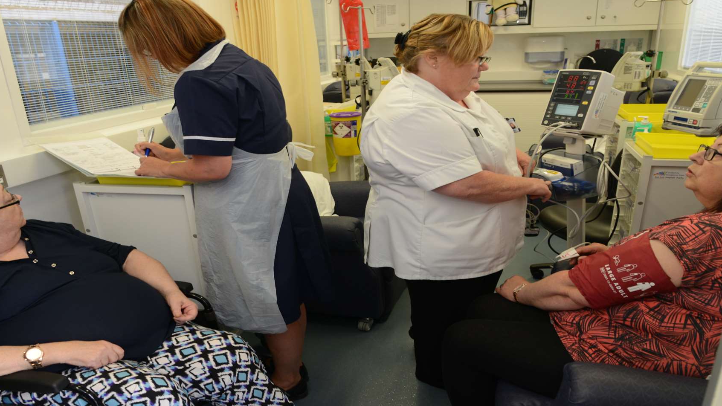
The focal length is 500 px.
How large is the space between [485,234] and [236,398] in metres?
0.94

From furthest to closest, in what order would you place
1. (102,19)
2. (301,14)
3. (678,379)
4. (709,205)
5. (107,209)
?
1. (301,14)
2. (102,19)
3. (107,209)
4. (709,205)
5. (678,379)

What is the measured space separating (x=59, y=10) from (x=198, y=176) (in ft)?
4.13

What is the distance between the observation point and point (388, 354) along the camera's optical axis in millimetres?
2188

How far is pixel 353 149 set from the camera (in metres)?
3.20

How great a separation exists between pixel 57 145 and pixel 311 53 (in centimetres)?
161

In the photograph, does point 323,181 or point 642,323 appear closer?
point 642,323

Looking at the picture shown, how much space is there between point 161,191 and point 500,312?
4.06 feet

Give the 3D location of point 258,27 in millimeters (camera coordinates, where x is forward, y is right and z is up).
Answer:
(2959, -615, 1045)

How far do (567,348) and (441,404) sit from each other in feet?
2.34

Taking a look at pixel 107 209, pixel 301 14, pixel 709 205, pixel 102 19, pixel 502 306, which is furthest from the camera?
pixel 301 14

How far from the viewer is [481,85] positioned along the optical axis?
5.63m

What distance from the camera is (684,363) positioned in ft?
3.85

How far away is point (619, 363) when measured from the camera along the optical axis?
4.15ft

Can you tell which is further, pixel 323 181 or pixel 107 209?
pixel 323 181

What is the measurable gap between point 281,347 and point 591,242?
1589 mm

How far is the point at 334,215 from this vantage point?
2343 millimetres

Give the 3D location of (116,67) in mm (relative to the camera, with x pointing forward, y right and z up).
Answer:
(2461, -1221, 676)

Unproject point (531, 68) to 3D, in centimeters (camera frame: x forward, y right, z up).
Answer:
(572, 195, 154)

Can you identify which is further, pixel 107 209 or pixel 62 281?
pixel 107 209

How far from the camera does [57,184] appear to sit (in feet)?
6.65

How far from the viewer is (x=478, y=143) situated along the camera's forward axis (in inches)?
59.3

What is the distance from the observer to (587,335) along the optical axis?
133 cm
